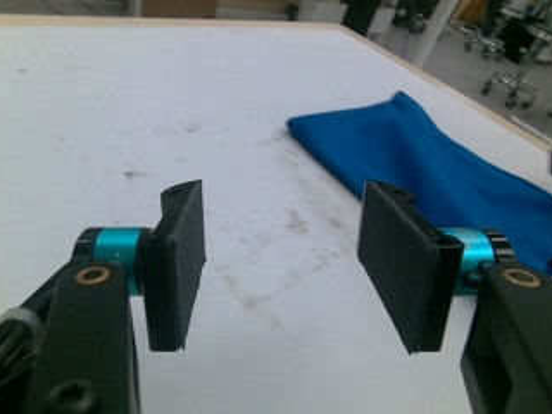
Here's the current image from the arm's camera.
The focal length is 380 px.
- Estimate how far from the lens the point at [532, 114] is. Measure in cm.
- Around 284.5 centimeters.
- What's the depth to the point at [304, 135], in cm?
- The camera is 32.9 centimeters from the point at [304, 135].
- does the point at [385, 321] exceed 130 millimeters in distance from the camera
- yep
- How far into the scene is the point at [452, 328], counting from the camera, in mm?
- The depth is 231 millimeters.
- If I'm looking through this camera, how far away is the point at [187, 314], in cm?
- Roughly 8.6 centimeters from the viewpoint.
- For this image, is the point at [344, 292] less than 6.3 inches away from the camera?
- nope
